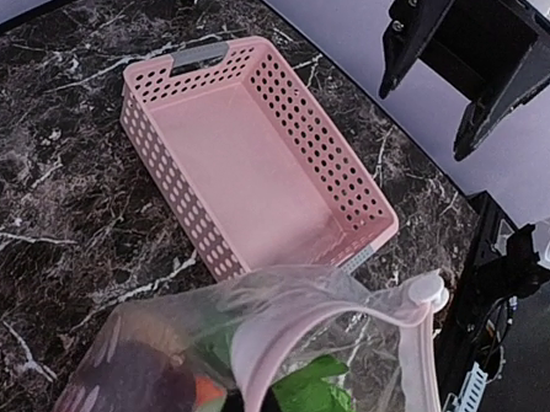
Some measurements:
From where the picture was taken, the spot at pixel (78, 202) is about three hundred ninety-seven millimetres away.
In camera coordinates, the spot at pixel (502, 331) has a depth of six hundred thirteen millimetres.
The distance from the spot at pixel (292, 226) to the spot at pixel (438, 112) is three hundred eighty-six millimetres.
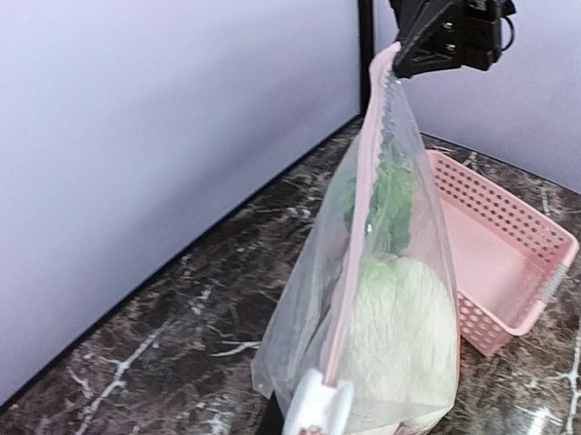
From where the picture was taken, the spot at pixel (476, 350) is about three hundred fifty-two millimetres away.
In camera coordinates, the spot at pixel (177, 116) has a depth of four hundred fifty-nine millimetres.
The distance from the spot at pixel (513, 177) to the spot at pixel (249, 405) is six hundred twenty-nine millimetres.
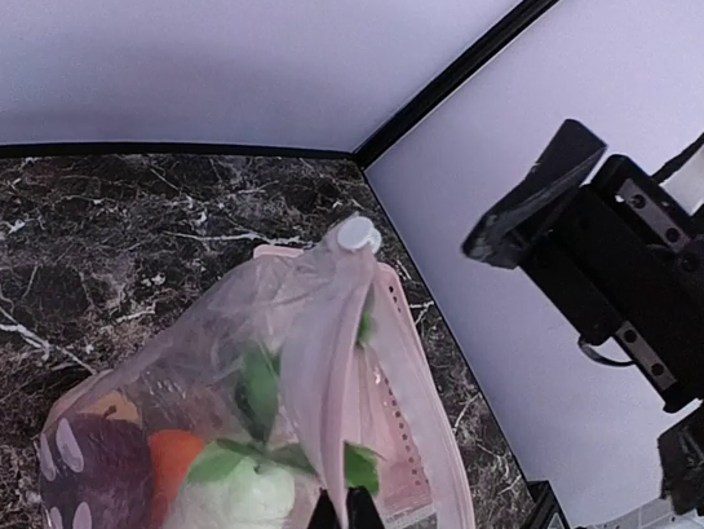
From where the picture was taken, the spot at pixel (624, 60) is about five hundred fifty-five millimetres away.
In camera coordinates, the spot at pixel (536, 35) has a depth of six hundred thirty-eight millimetres.
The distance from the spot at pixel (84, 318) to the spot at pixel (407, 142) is six hundred fifty-one millimetres.
